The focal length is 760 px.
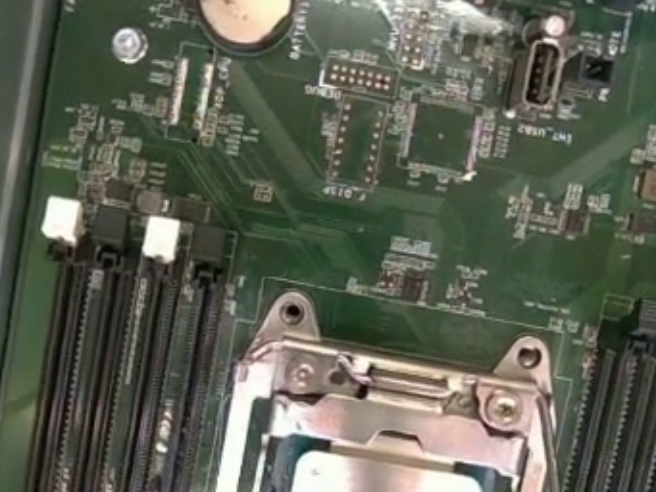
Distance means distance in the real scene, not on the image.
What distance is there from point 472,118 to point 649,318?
5.9cm

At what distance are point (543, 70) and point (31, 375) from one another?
0.438 feet

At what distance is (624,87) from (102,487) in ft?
0.504

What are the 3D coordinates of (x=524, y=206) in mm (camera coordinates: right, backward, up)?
(46, -178, 9)

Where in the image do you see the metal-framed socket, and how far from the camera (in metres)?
(389, 394), 0.172 metres

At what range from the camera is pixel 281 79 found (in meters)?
0.175

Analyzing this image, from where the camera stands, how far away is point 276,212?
0.578 feet

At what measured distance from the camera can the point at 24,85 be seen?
167 mm

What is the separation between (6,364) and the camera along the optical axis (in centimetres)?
17.5

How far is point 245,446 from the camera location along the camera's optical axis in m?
0.176

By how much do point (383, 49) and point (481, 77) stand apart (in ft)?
0.077

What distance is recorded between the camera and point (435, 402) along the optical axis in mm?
173

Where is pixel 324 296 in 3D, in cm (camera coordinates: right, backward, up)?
(-0.1, -17.7, -1.2)

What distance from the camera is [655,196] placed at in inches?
6.93

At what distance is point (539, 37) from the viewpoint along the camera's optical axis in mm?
166
